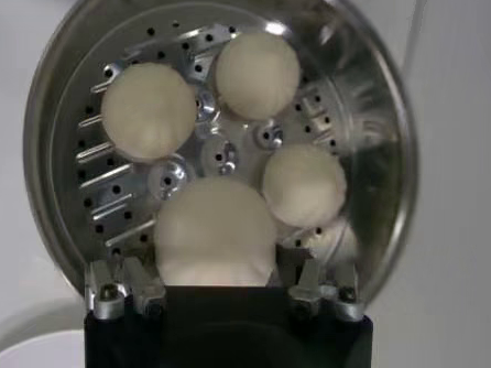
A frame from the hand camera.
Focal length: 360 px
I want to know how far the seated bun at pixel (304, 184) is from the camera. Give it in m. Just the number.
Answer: 0.29
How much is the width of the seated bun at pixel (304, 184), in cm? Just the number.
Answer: 7
